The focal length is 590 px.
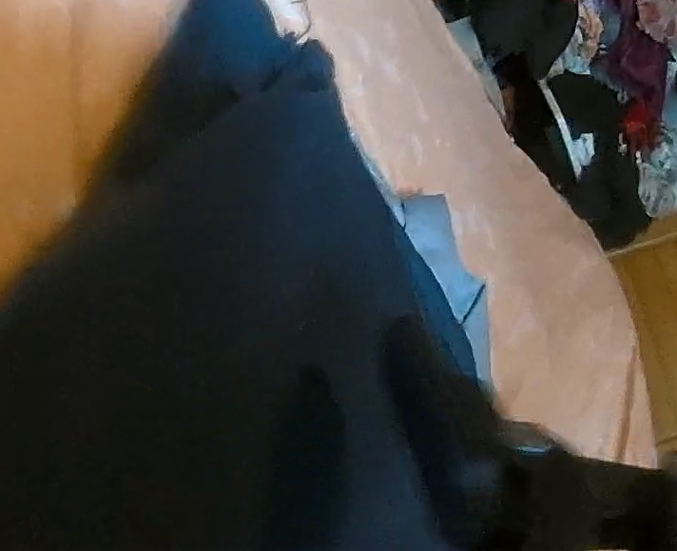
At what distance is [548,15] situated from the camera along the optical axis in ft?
4.656

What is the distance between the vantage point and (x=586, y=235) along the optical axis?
1326 mm

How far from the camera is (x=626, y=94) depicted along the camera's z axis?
1.619 metres

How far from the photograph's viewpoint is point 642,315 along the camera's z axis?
4.781 feet

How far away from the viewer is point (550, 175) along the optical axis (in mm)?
1512

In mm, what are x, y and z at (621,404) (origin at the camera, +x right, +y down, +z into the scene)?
(529, 256, 987)

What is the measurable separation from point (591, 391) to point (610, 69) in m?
1.137

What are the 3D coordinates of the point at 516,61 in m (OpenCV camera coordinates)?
(0.515, -0.573, 1.508)

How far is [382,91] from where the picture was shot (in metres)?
0.393

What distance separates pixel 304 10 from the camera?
28.6cm

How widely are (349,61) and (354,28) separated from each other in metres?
0.061

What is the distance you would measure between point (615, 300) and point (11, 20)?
4.356 ft

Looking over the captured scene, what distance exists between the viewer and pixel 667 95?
1.759 m

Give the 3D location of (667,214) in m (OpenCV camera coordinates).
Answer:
(1.039, -0.143, 1.624)

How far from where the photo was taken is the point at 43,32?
105 mm
